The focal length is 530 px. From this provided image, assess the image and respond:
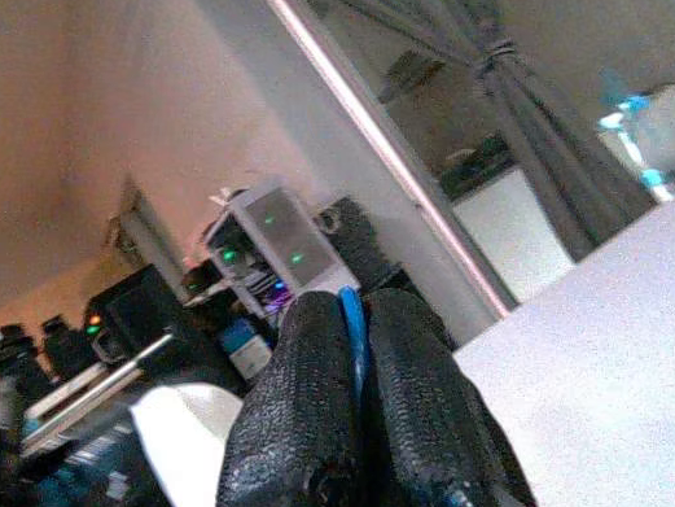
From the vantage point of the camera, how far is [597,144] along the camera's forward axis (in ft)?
3.951

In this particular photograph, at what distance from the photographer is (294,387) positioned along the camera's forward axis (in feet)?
0.212

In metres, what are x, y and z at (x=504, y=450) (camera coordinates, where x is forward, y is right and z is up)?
(0.066, 0.021, -0.025)

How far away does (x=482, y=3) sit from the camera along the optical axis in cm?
123.5

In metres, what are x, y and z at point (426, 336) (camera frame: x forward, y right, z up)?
(0.079, 0.013, -0.012)

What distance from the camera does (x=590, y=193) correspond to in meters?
1.221

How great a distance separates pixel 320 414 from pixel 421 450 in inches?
0.48

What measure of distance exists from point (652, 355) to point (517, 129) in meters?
1.038

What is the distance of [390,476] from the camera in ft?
0.198

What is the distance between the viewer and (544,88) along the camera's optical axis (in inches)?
48.51

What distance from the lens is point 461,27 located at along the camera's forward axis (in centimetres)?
127.6

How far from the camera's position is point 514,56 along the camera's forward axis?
4.126ft

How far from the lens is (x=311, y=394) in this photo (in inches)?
2.50

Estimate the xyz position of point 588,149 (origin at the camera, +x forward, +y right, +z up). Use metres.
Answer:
(1.201, 0.560, 0.232)
